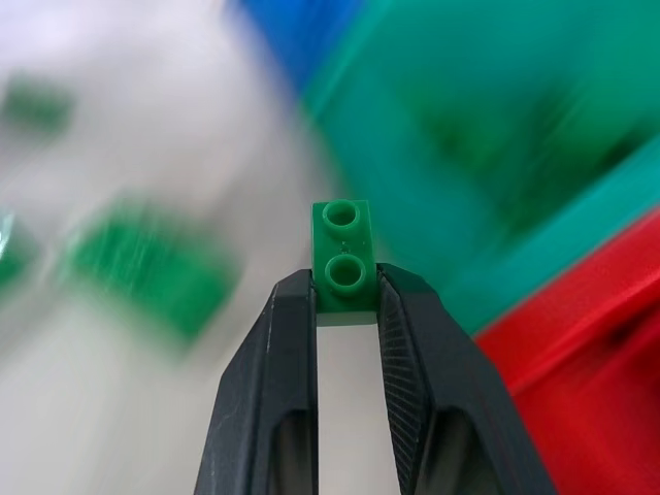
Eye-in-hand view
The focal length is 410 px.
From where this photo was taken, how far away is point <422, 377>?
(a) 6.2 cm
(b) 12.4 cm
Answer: a
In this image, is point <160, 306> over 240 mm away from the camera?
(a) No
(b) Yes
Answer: a
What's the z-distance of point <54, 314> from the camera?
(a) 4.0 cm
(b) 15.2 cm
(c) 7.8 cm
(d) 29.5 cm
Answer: b
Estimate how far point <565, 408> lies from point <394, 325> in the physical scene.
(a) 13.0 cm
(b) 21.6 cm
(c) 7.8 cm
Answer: c
